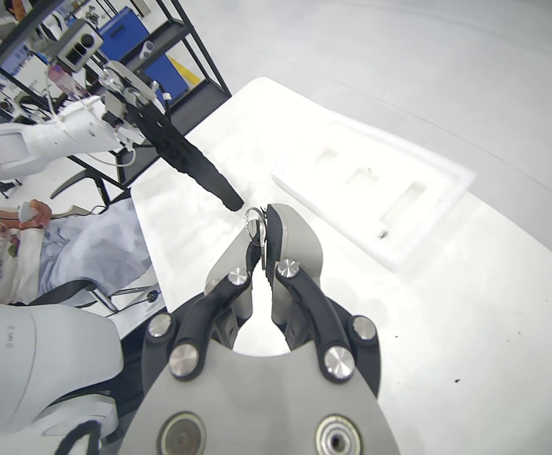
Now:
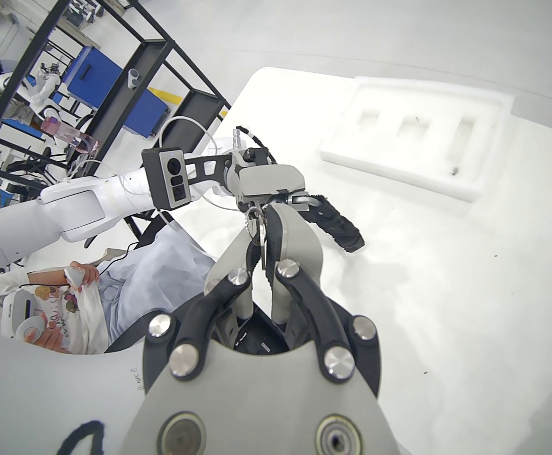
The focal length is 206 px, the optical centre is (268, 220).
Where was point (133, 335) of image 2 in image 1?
[57, 296]
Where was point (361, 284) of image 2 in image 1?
[261, 318]
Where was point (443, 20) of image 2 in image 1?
[469, 82]
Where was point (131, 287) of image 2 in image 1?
[71, 250]
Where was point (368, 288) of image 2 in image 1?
[265, 324]
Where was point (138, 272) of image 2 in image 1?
[82, 237]
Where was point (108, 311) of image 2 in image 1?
[44, 266]
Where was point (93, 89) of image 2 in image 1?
[118, 50]
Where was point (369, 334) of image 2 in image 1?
on the gripper
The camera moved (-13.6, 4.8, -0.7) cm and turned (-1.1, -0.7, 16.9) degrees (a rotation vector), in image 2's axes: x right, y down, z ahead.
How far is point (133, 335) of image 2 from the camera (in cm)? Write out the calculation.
In image 1: (57, 296)
Lens distortion: too large to triangulate
Estimated depth ≈ 63.4 cm
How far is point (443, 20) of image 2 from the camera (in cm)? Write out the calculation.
In image 1: (469, 82)
Lens distortion: too large to triangulate
Estimated depth ≈ 100.9 cm
